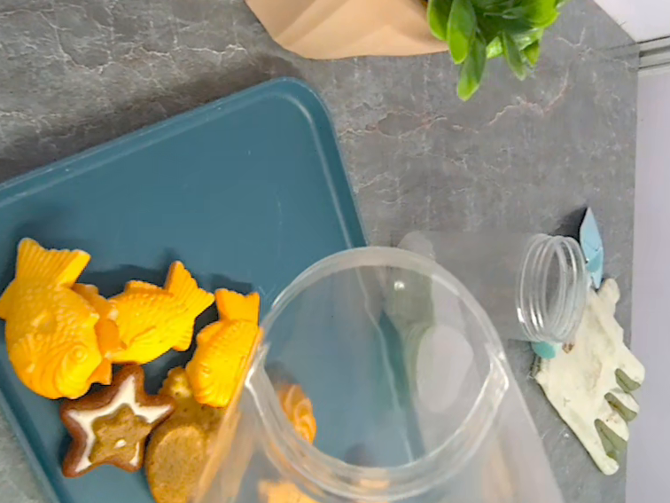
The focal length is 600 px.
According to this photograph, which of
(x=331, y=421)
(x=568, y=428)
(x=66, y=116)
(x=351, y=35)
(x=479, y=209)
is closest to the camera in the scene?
(x=331, y=421)

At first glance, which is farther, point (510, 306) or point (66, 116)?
point (510, 306)

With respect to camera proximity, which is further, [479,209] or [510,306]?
[479,209]

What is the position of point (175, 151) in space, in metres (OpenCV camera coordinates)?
(-0.080, -0.048, 0.305)

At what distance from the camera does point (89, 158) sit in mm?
267

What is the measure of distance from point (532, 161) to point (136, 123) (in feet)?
1.322

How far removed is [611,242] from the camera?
0.713m

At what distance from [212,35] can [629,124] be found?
0.623m

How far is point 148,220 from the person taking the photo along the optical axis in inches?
11.68

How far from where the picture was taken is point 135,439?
273 mm

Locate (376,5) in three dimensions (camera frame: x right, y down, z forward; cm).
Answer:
(1.9, -10.5, 26.7)

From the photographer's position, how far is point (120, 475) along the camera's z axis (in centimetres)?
28.9

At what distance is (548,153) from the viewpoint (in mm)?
595

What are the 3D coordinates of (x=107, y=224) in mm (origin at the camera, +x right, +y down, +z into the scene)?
(-105, -12, 283)

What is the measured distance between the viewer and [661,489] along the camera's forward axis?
0.804 meters

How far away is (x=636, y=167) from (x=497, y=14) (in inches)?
26.89

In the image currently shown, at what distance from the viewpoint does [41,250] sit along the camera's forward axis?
0.252 meters

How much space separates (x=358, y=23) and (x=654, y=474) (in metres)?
0.776

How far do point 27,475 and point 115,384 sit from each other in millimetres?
51

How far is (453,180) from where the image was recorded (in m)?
0.481

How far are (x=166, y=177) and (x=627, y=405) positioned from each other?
2.082ft

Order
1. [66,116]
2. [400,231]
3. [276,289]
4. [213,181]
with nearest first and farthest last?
1. [66,116]
2. [213,181]
3. [276,289]
4. [400,231]

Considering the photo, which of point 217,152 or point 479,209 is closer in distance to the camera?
point 217,152
